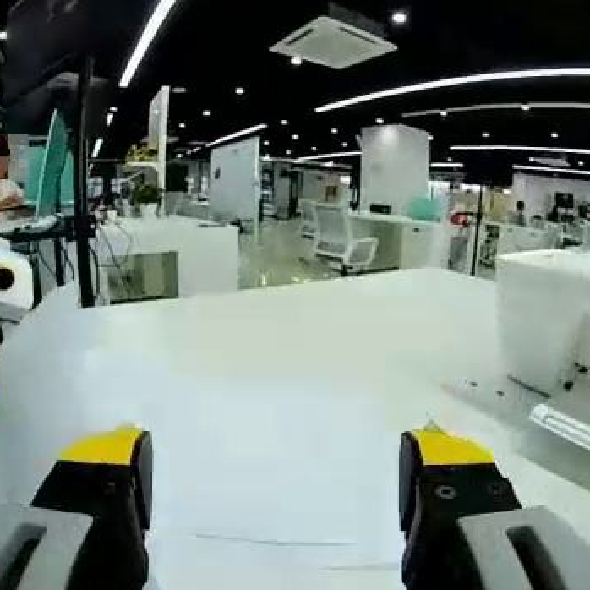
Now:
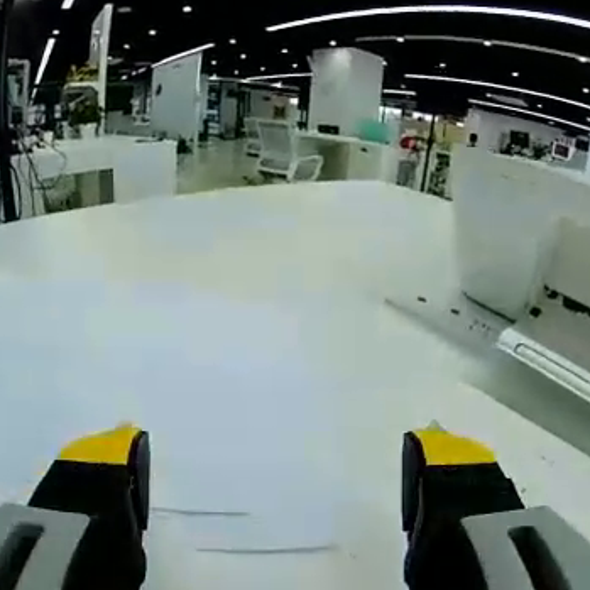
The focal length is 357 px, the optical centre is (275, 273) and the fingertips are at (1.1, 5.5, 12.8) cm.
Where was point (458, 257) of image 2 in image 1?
[502, 346]
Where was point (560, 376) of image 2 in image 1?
[580, 438]
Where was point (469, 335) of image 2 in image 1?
[511, 412]
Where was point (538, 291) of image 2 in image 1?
[569, 367]
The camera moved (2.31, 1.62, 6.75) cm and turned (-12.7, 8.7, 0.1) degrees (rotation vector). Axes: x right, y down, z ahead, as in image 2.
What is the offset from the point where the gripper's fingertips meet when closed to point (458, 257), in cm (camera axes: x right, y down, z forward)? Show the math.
In image 1: (502, 346)
Lens distortion: too large to triangulate
Depth ≈ 30.0 cm
Right of the camera ≈ 17.0 cm
Down from the camera ≈ -1.5 cm
From the fingertips = (right, down, depth) - fingertips = (17.0, -1.5, 30.0) - (1.1, 5.5, 12.8) = (15.9, -7.0, 17.2) cm
Between the fingers? no
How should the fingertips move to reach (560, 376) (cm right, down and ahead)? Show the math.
In image 1: (580, 438)
Lens distortion: too large to triangulate
Depth ≈ 16.4 cm
Right of the camera ≈ 17.9 cm
Down from the camera ≈ 6.4 cm
From the fingertips = (right, down, depth) - fingertips = (17.9, 6.4, 16.4) - (1.1, 5.5, 12.8) = (16.8, 0.9, 3.6) cm
Between the fingers? no
